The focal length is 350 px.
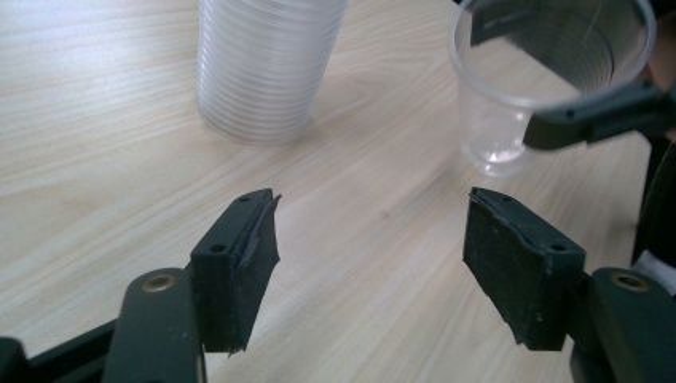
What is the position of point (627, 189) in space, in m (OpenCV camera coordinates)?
(0.283, -0.002, 0.332)

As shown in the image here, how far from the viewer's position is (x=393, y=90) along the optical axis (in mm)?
295

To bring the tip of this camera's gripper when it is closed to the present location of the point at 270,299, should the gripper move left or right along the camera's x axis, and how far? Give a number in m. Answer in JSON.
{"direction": "left", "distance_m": 0.040}

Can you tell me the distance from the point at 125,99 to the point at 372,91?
0.176 m

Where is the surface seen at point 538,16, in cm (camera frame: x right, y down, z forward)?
(9.6, -8.3, 16.3)

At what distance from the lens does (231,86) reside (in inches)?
7.01

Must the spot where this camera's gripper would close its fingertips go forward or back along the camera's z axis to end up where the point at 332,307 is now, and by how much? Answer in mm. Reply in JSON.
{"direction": "forward", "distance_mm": 49}

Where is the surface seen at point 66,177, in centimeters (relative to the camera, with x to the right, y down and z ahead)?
(-12.3, -0.6, 15.6)

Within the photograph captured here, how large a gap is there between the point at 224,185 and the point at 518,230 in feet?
0.475

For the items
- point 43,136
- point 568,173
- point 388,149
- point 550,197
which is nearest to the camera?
point 43,136

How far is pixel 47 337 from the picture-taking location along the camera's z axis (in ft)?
0.394

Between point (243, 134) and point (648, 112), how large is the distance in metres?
0.183

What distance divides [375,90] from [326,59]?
0.353 feet

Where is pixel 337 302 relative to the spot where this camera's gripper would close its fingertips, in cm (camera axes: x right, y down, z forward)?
(-1.0, 4.6, 5.1)

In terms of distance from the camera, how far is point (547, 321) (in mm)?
72

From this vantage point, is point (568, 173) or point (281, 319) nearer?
point (281, 319)

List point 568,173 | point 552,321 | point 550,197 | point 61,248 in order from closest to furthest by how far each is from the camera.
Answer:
point 552,321 → point 61,248 → point 550,197 → point 568,173

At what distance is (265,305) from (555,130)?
136mm

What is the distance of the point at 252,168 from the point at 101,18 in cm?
15.3

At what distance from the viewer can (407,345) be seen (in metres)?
0.162

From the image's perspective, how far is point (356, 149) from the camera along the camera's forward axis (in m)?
0.234

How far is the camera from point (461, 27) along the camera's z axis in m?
0.159

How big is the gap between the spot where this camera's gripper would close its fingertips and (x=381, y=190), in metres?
0.108

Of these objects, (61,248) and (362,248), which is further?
(362,248)

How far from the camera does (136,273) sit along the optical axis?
142mm

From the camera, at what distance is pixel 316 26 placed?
0.160 metres

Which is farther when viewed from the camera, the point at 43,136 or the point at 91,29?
the point at 91,29
